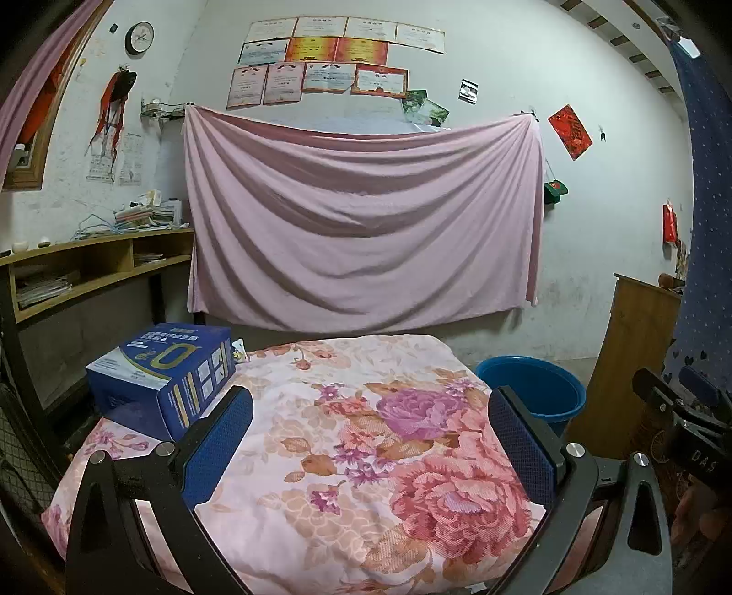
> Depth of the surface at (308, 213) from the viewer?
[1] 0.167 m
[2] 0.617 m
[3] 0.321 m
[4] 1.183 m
4
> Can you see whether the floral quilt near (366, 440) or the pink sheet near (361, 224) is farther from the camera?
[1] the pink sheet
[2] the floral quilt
1
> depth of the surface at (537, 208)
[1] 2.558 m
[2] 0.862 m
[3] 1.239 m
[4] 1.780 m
3
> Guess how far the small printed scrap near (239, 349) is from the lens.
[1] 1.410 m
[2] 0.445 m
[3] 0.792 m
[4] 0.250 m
2
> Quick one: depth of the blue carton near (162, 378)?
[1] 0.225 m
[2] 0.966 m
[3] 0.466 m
1
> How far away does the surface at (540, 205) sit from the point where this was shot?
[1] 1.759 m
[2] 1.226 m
2
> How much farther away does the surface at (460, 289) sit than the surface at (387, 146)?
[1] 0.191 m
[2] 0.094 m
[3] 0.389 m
1
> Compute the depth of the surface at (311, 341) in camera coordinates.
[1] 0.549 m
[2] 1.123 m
1
